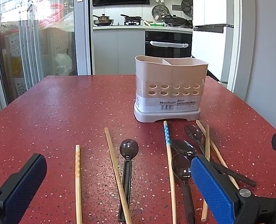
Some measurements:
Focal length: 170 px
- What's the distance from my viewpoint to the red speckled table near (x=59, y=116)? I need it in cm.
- 41.5 centimeters or so.
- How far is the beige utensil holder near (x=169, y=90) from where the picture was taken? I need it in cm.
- The depth is 39.3 centimeters.
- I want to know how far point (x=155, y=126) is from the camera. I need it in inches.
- 15.9 inches, roughly.
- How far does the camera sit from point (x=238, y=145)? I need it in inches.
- Point (x=238, y=145) sits about 13.4 inches away.
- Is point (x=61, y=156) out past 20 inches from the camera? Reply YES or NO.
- NO.
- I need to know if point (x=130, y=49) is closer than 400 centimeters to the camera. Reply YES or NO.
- YES.
